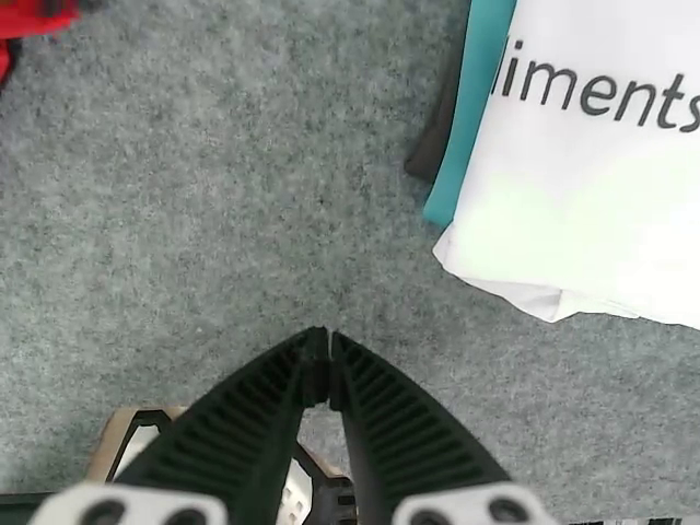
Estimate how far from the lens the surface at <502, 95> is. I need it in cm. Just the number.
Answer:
16.5
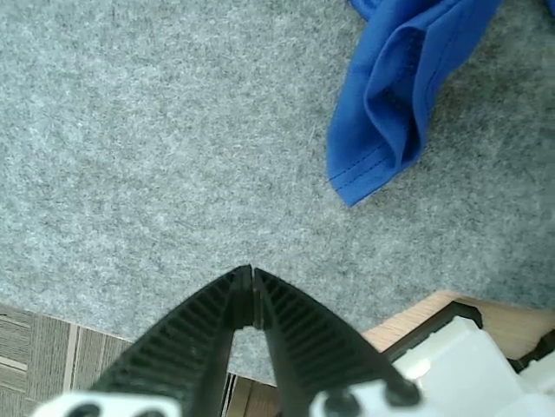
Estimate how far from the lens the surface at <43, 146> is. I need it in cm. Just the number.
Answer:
21.0
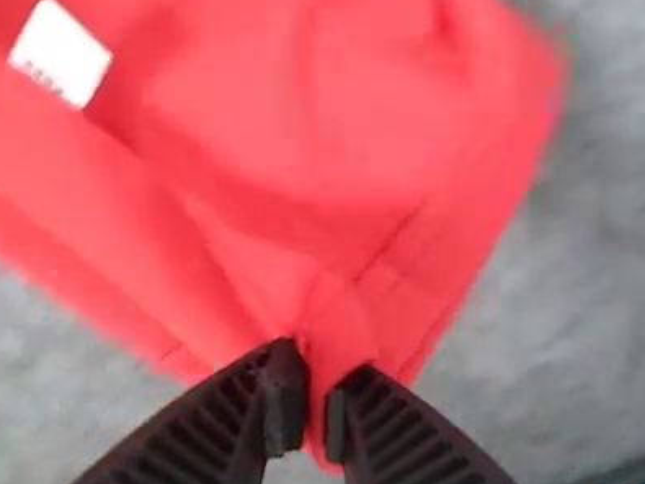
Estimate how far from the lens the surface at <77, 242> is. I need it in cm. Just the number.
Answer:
20.1
